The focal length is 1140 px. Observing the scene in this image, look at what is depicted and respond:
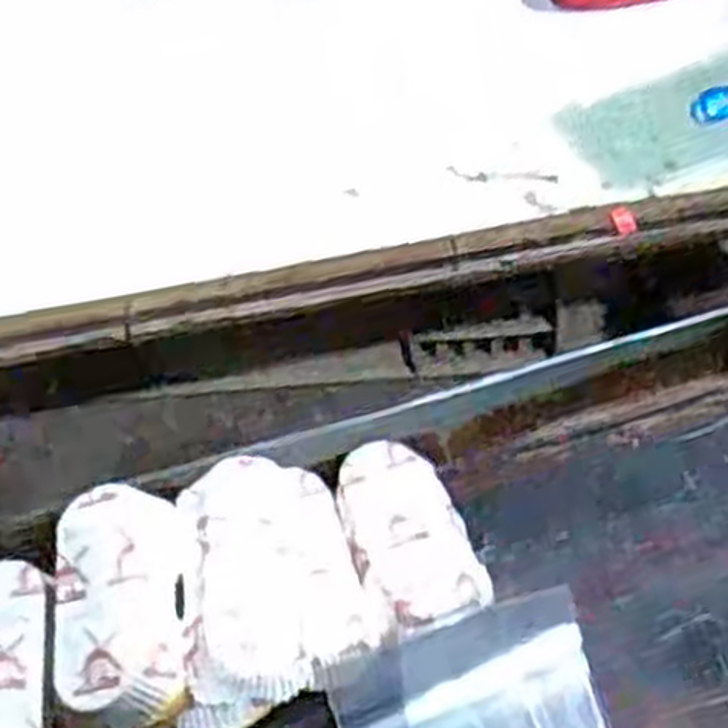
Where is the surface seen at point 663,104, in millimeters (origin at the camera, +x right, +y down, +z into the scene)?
(235, -204, 885)

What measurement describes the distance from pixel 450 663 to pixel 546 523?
0.13 m

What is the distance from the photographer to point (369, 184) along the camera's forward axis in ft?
2.74

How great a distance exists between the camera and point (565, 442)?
31.36 inches

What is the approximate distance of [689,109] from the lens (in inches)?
34.46

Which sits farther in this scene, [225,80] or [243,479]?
[225,80]

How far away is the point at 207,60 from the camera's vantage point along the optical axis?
3.140 ft

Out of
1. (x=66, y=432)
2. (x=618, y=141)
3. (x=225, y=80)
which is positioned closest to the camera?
(x=618, y=141)

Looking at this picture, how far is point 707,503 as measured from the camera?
2.518 ft

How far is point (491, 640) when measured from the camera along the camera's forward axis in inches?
27.31

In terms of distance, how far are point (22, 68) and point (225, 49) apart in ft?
0.54

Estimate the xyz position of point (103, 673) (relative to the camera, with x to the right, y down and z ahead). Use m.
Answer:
(-0.137, 0.164, 0.612)

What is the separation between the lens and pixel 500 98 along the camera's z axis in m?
0.91

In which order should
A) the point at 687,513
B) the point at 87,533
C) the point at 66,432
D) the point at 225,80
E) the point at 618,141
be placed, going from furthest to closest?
1. the point at 66,432
2. the point at 225,80
3. the point at 618,141
4. the point at 687,513
5. the point at 87,533

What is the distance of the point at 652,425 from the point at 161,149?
1.412 ft

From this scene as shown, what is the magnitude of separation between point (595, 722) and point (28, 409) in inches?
24.47

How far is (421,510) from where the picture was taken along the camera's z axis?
725mm

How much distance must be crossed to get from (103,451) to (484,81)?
481 mm

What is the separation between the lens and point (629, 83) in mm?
912

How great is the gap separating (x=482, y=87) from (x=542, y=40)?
0.08 meters

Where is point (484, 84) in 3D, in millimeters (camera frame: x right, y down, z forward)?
(98, -227, 924)

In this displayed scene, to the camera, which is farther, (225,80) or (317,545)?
(225,80)

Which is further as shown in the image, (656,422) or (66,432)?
(66,432)
